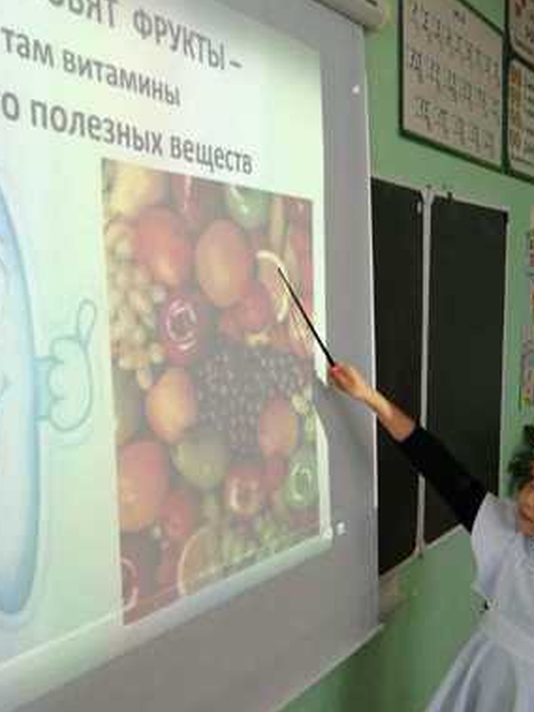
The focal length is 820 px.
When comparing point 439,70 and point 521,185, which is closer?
point 439,70

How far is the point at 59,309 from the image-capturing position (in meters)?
0.94

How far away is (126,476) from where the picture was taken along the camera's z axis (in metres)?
1.05

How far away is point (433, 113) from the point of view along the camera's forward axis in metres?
2.05

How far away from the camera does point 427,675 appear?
7.32ft

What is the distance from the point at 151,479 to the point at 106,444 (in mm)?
108

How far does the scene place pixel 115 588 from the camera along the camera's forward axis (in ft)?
3.37

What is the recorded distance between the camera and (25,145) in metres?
0.90

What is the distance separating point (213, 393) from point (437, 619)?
4.52 ft

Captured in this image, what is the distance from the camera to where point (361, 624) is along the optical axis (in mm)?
1677

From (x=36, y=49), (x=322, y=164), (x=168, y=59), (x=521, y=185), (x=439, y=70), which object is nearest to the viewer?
(x=36, y=49)

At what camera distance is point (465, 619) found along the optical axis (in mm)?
2467

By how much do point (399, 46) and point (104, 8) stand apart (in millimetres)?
1046

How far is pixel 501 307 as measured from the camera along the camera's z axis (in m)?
2.56

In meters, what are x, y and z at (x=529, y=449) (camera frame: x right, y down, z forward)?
(0.90, 0.32, 2.84)

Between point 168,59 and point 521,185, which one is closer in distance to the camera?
point 168,59

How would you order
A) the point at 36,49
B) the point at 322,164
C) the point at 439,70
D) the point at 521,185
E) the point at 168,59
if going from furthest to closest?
the point at 521,185
the point at 439,70
the point at 322,164
the point at 168,59
the point at 36,49

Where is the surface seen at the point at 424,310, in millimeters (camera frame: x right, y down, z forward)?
(384, -109, 2045)

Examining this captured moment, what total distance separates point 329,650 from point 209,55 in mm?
1081

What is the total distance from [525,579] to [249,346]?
2.25ft

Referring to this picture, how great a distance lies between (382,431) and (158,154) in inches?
37.5

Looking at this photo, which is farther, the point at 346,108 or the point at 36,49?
the point at 346,108

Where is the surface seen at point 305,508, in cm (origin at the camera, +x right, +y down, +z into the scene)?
(7, 27, 144)
